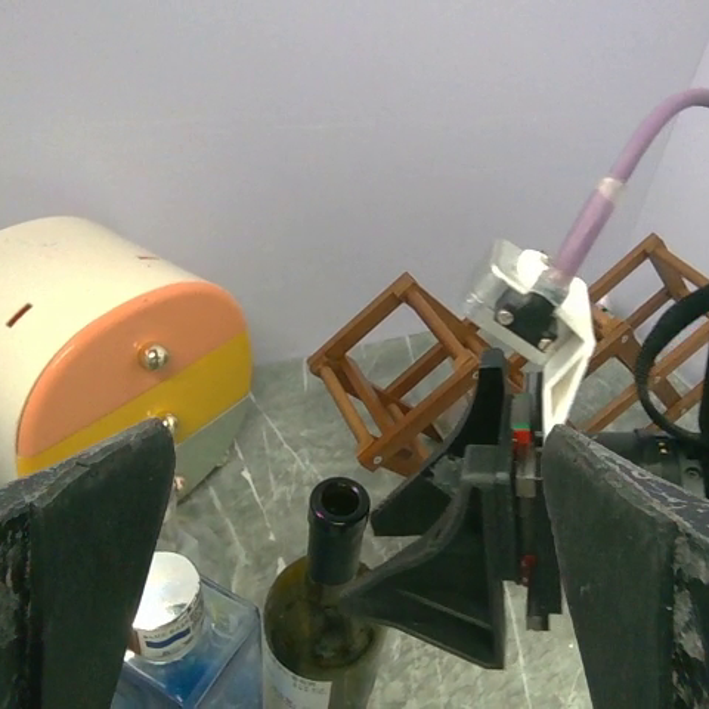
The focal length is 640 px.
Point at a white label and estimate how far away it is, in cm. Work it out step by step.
Pixel: (169, 641)
Edges: (141, 654), (201, 619)
Size in the image = √((201 - 141)² + (654 - 619)²) = 69 px
Real size ≈ 2.5 cm
Depth = focal length × real size / size in the image = 640 × 2.5 / 69 = 23.2 cm
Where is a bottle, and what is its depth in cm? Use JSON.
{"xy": [321, 643], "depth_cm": 35.0}
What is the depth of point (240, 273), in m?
0.73
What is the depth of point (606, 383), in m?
0.86
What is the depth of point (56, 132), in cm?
56.4
